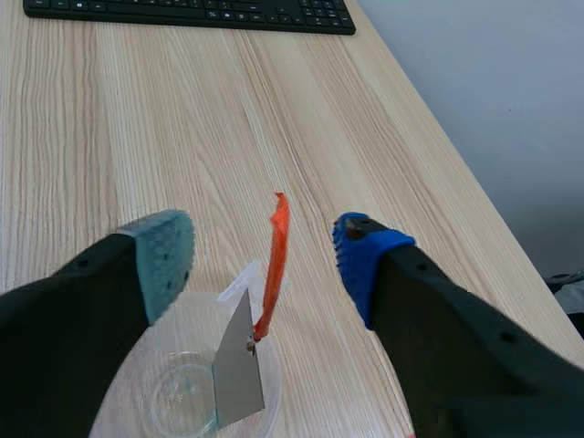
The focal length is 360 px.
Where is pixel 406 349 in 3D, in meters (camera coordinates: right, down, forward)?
(0.031, 0.037, 0.100)

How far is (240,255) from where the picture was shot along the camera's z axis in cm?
30.9

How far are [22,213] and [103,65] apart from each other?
0.189m

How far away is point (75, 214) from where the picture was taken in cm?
29.1

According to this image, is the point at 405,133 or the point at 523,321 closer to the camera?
the point at 523,321

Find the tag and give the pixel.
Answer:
(275, 259)

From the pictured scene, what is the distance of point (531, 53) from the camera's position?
568 millimetres

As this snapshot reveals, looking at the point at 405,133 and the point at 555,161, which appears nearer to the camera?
the point at 405,133

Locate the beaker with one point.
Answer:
[127, 401]

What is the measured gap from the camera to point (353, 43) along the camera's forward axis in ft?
1.689

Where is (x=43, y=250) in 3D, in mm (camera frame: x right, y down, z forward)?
(-195, 26, 271)

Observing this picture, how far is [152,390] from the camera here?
24.2 centimetres

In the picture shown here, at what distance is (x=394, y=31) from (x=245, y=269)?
533 millimetres

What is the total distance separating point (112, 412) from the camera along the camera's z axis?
231 millimetres

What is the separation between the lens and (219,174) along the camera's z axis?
345 mm

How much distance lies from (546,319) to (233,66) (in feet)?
1.438

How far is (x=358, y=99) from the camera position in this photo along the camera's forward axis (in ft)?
1.484

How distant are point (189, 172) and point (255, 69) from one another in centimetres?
17.6

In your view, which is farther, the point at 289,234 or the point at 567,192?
the point at 567,192
